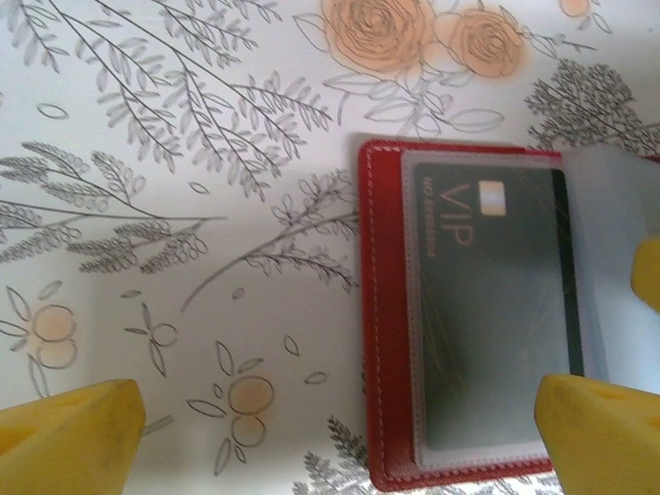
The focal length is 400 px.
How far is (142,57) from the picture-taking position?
0.123 m

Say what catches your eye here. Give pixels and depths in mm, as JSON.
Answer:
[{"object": "card holder", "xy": [388, 308], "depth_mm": 119}]

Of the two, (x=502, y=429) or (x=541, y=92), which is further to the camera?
(x=541, y=92)

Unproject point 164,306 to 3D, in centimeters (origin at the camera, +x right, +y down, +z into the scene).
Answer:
(-4.9, 1.7, 11.6)

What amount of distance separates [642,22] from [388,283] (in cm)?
15.0

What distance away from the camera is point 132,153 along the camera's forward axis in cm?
11.9

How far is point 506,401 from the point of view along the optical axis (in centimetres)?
12.0

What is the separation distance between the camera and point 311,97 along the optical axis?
131 millimetres

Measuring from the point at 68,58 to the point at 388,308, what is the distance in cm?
12.2

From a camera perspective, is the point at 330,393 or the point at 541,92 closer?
the point at 330,393

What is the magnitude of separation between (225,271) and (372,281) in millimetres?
44

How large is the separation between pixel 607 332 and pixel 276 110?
0.127m

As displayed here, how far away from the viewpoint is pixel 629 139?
150mm

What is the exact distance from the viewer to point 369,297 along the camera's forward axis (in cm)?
12.0

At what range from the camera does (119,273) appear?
0.376 ft

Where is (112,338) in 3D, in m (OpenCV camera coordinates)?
(-0.062, 0.026, 0.112)

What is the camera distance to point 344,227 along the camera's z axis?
5.02 inches

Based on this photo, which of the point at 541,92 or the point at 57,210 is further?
the point at 541,92
